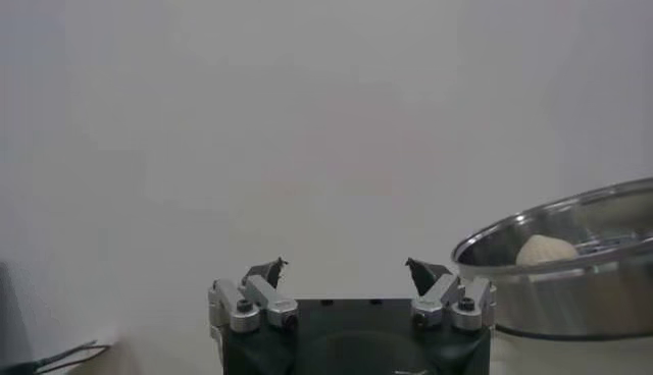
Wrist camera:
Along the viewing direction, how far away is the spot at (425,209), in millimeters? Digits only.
718

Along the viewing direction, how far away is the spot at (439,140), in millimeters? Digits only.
714

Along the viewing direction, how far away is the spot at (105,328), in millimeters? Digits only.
716

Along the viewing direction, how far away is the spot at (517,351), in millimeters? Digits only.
344

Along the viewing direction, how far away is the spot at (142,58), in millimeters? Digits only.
687

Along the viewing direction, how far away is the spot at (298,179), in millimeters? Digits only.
705

